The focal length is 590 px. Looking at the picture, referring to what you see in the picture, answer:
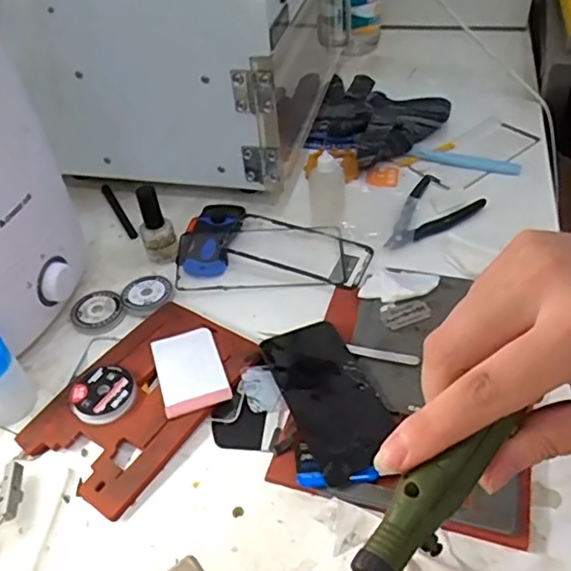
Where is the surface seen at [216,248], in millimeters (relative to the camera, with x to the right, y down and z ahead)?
(-67, -35, 569)

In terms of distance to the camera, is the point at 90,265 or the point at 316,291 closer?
the point at 316,291

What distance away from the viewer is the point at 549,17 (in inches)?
33.27

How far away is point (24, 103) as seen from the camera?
45.3 cm

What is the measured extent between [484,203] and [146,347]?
14.23 inches

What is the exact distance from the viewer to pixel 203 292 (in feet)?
1.771

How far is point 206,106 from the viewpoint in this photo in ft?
1.836

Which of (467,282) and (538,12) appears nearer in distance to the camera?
(467,282)

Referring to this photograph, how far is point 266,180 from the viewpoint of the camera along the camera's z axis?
601 millimetres

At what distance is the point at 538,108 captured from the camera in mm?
736

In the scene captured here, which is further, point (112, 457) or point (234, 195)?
point (234, 195)

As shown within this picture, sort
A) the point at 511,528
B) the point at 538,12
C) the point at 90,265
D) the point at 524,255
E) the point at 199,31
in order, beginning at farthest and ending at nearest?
the point at 538,12, the point at 90,265, the point at 199,31, the point at 511,528, the point at 524,255

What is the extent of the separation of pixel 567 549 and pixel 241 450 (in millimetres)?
219

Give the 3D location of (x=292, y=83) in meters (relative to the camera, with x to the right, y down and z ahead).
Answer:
(0.010, -0.285, 0.833)

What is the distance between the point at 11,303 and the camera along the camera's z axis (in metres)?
0.456

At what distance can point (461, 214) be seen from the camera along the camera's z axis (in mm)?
597

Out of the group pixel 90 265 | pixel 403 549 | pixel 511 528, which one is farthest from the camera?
pixel 90 265

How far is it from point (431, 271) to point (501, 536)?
0.244m

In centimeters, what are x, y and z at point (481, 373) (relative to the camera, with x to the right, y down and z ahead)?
(7.0, 3.1, 21.1)

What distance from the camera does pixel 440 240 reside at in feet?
1.839

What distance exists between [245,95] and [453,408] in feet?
1.335

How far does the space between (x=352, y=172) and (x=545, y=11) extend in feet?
1.521

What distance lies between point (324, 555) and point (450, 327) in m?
0.206
